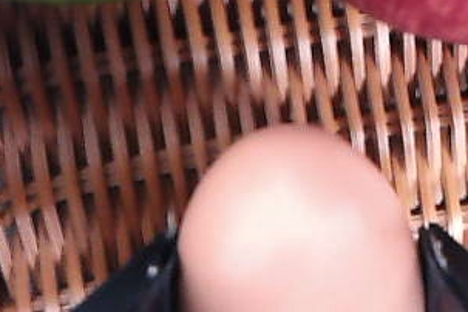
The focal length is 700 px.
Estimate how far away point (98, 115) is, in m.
0.14
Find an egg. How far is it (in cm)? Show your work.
Location: (303, 298)
Edge pixels: (179, 288), (422, 288)
Apparent size = 422 - 179 = 243 px
True size: about 3.8 cm
Distance = focal length * true size / apparent size = 700 * 3.8 / 243 = 10.9 cm
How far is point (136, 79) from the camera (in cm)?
14.0
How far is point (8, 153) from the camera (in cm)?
13.9
